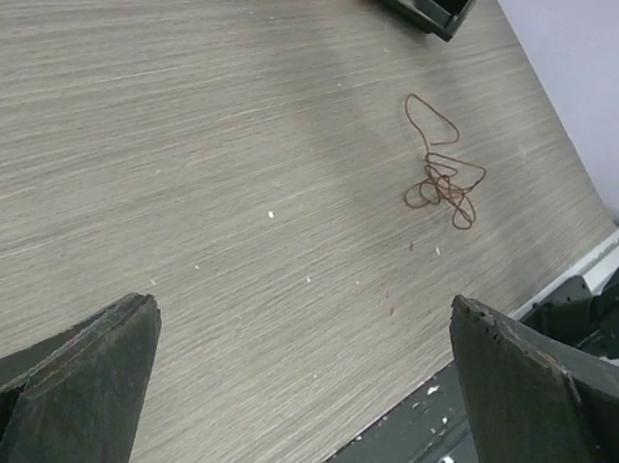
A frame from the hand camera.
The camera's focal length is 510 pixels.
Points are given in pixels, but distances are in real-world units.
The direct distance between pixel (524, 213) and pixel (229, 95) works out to 15.0 inches.
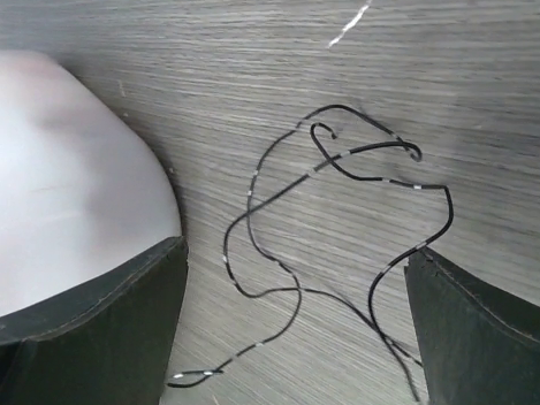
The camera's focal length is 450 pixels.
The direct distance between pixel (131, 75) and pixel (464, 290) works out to 9.9 inches.
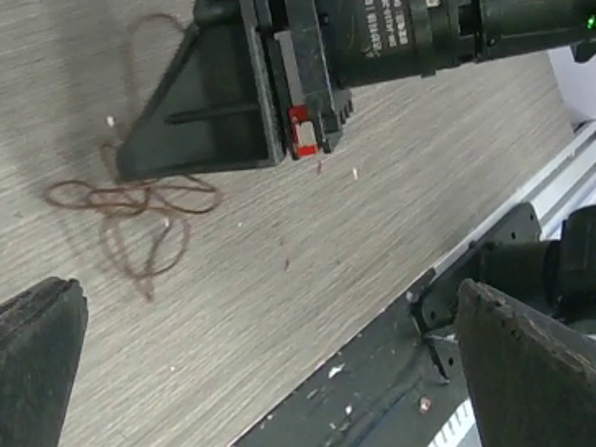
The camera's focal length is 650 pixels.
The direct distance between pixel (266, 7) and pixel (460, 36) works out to 2.8 inches.
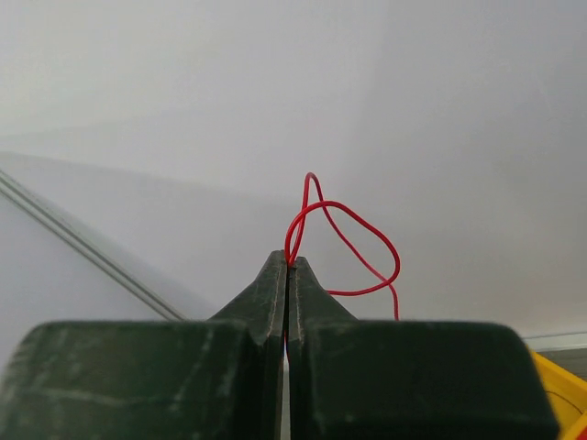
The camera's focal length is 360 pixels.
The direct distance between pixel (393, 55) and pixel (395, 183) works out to 7.0 inches.
